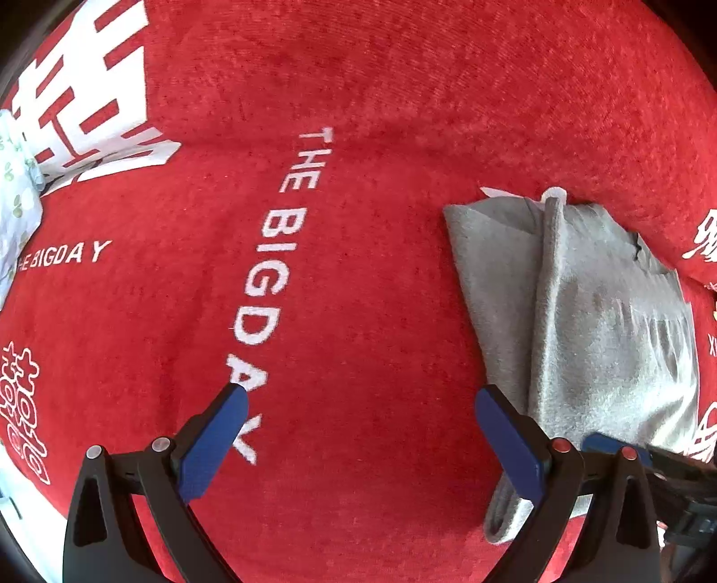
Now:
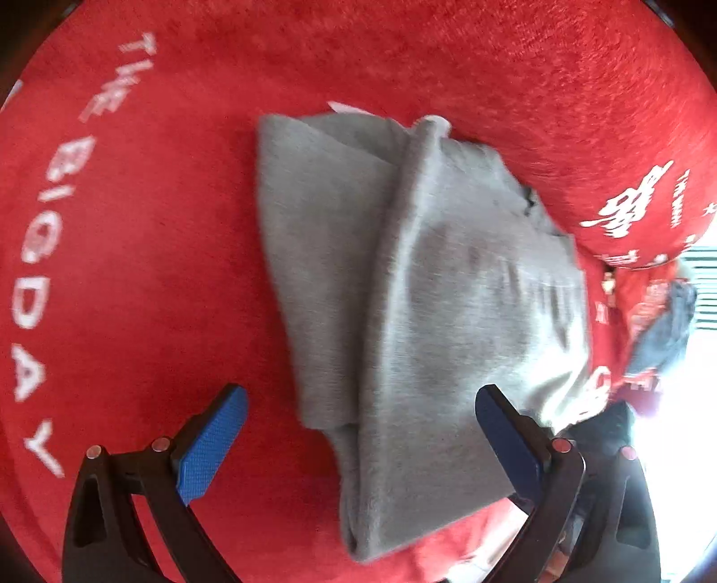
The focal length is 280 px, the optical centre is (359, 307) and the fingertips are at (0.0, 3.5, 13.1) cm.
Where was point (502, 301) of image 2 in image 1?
[619, 335]
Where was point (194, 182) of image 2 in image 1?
[404, 251]
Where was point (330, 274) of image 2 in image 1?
[508, 316]
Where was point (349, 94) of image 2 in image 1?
[492, 179]
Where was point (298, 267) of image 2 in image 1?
[489, 312]
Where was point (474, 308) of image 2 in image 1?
[600, 340]
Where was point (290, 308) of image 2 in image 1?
[487, 339]
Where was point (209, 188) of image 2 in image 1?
[416, 256]
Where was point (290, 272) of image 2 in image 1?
[485, 316]
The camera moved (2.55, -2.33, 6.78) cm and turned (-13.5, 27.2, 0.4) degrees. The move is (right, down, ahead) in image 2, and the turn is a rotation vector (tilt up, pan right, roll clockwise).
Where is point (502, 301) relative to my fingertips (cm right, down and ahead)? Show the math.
Match in image 1: (619, 335)
Lens distortion: too large to triangulate
Estimated depth ≈ 19.1 cm
Right of the camera ≈ 10.7 cm
Down from the camera ≈ -0.4 cm
Offset = (right, down, depth) − fingertips = (10.7, -0.4, 19.1) − (0.0, 3.5, 13.1) = (10.7, -3.9, 6.0) cm
Would closing now pinch that exact spot? no
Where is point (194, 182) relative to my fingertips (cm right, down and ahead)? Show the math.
Match in image 1: (404, 251)
Lens distortion: too large to triangulate
Estimated depth ≈ 11.6 cm
Right of the camera ≈ -8.6 cm
Down from the camera ≈ -6.5 cm
Offset = (right, down, depth) − fingertips = (-8.6, -6.5, 11.6) − (0.0, 3.5, 13.1) = (-8.6, -10.0, -1.5) cm
Would closing now pinch that exact spot? no
